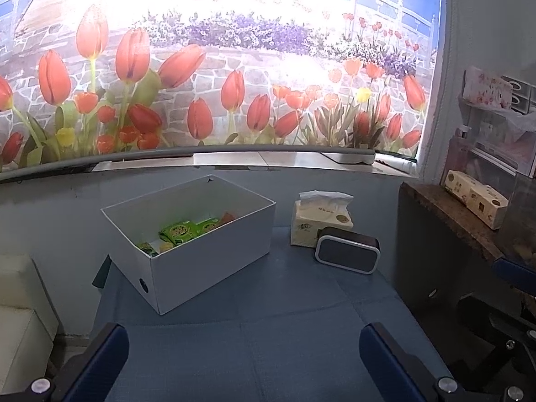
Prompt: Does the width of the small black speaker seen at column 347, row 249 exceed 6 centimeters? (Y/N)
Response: Y

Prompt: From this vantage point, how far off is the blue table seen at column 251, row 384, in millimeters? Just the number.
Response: 351

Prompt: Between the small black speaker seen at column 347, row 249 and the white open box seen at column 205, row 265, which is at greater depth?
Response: small black speaker

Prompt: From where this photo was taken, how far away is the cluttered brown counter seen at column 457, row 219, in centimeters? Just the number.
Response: 60.5

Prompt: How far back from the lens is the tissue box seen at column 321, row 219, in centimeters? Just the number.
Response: 60.2

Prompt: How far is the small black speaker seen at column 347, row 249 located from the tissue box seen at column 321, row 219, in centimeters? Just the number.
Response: 8.9

